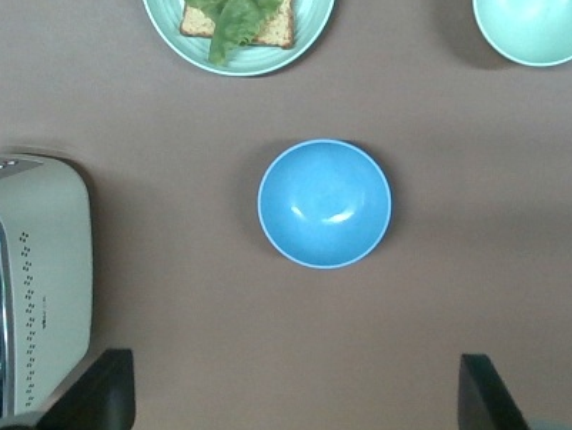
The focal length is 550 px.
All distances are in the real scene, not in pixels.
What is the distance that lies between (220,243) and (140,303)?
0.12 m

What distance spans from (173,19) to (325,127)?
195mm

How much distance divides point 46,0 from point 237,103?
228 mm

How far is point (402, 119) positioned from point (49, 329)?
412mm

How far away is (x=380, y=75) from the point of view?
0.57 meters

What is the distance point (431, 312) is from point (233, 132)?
304 millimetres

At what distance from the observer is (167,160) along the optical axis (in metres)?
0.62

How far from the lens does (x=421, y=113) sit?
1.904 feet

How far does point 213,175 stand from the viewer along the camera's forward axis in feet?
2.04

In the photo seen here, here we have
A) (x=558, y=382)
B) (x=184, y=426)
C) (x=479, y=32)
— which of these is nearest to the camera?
(x=479, y=32)

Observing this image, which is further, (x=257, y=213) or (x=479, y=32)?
(x=257, y=213)

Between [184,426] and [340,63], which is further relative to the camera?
[184,426]

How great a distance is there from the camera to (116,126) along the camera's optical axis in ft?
2.03

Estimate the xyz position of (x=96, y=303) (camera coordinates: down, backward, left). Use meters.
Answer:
(0.102, -0.674, 0.220)

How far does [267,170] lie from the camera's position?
61.4 centimetres

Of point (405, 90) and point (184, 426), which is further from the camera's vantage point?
point (184, 426)

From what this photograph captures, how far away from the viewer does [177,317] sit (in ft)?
2.19

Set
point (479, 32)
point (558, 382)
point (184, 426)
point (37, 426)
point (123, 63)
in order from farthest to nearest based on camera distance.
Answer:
point (184, 426)
point (558, 382)
point (123, 63)
point (479, 32)
point (37, 426)

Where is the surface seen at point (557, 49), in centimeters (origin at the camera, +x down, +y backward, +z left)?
(-16.3, -51.3, -26.7)

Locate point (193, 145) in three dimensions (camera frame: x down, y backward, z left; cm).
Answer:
(-7.7, -61.5, 10.1)

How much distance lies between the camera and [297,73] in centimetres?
58.4

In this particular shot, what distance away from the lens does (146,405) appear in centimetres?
70.1

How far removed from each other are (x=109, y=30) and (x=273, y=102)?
0.623 ft
